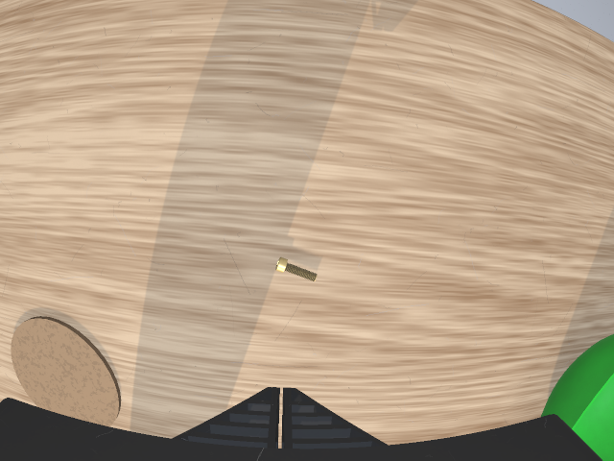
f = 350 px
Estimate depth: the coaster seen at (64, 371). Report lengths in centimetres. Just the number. 19.0
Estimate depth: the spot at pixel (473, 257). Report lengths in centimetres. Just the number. 19.5
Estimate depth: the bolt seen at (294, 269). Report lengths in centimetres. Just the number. 18.4
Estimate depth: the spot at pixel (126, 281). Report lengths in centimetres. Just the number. 18.6
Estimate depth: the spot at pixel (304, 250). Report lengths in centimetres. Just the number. 18.8
